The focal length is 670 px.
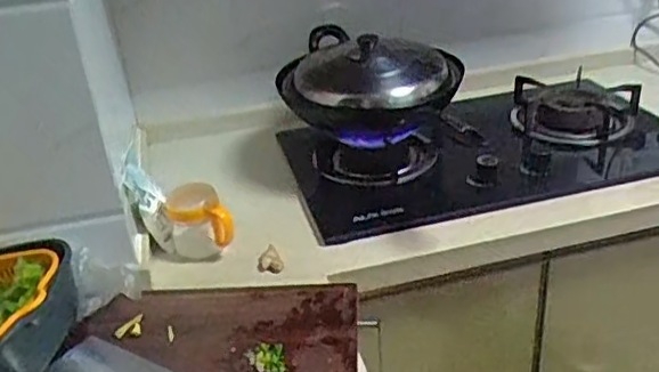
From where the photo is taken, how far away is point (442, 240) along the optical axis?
1038 millimetres

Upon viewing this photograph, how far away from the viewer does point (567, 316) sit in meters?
1.636

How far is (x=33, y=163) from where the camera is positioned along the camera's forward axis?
885 millimetres

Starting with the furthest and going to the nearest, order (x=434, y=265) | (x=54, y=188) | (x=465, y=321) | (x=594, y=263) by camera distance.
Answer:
(x=465, y=321) > (x=594, y=263) > (x=434, y=265) > (x=54, y=188)

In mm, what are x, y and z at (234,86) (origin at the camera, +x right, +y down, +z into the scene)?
(-216, -227, 1525)

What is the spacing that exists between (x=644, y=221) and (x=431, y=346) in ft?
1.953

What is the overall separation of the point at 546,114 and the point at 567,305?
20.36 inches

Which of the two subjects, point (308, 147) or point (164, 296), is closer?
point (164, 296)

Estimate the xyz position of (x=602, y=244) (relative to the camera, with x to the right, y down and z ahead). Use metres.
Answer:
(0.449, 0.097, 1.103)

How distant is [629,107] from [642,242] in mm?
360

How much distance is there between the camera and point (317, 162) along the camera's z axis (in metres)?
1.295

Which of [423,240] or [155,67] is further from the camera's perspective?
[155,67]

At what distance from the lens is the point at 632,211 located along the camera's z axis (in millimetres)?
1081

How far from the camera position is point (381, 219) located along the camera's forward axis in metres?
1.082

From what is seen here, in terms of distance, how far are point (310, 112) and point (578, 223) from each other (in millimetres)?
486

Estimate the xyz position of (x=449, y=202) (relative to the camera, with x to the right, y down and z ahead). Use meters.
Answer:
(0.224, 0.031, 1.251)

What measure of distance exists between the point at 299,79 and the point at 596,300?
93.5 centimetres

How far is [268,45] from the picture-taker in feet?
4.560

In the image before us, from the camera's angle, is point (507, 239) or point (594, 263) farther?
point (594, 263)

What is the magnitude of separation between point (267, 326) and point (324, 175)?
0.469 metres

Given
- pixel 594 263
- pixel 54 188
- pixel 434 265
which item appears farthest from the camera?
pixel 594 263

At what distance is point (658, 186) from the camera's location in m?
1.134

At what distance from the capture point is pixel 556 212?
1.079 m
